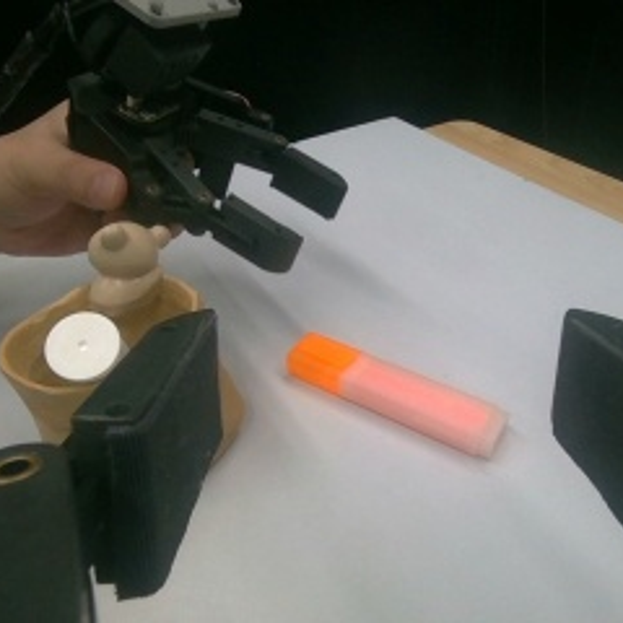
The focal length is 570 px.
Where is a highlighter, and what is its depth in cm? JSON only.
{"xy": [427, 406], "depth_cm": 26.3}
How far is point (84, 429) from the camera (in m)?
0.066
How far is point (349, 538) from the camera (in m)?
0.227
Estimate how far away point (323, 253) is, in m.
0.403
